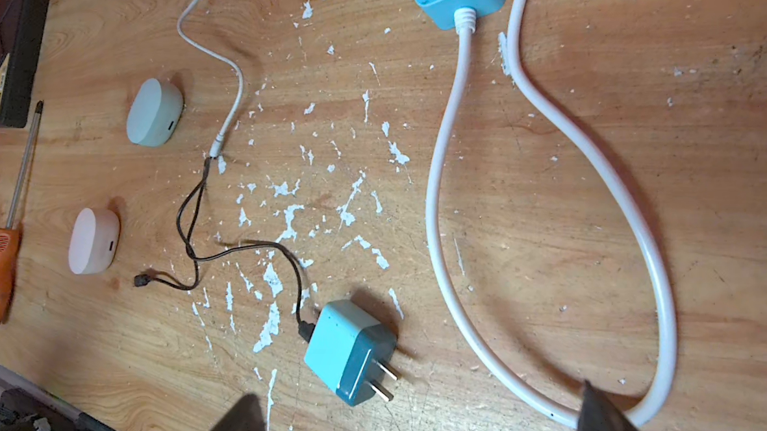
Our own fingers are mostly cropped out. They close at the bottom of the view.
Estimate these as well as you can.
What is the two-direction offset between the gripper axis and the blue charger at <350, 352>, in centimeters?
Left 4.5 centimeters and down 11.6 centimeters.

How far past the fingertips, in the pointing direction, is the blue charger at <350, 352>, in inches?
Approx. 4.8 inches.

